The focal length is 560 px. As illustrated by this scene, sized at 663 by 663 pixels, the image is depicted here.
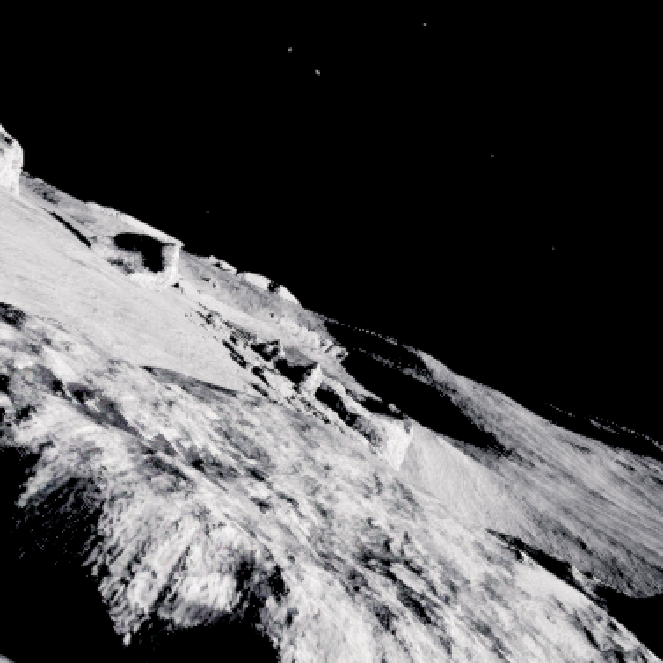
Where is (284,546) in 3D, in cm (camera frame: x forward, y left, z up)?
(596, 49, -233)

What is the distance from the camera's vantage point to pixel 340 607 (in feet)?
16.6

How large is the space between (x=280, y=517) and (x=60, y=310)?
7.13 metres

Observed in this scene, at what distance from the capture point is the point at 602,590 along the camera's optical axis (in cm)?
1426

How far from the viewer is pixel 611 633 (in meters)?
10.8

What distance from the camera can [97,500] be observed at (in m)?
4.45

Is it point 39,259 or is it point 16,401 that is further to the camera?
point 39,259

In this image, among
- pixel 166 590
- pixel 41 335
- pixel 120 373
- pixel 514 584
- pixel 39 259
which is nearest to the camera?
pixel 166 590

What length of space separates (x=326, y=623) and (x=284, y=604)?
43 cm

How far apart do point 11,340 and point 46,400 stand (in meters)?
1.32

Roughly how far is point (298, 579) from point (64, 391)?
10.4 feet

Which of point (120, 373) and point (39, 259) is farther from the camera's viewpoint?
point (39, 259)

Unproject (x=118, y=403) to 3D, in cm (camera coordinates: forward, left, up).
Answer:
(675, 245, -88)

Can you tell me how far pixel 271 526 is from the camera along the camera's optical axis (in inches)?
251

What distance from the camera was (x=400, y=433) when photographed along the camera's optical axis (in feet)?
212

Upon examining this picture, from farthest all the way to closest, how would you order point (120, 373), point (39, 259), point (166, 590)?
point (39, 259) > point (120, 373) > point (166, 590)

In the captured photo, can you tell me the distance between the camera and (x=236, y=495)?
6450 millimetres

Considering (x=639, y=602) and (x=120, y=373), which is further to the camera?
(x=639, y=602)

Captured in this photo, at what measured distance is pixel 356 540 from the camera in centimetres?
872

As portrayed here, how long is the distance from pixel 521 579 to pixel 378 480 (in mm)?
3645

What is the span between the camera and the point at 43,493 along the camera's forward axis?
4326mm

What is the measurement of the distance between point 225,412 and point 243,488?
4.00m

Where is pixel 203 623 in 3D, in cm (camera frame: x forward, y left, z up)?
(421, 95, -222)
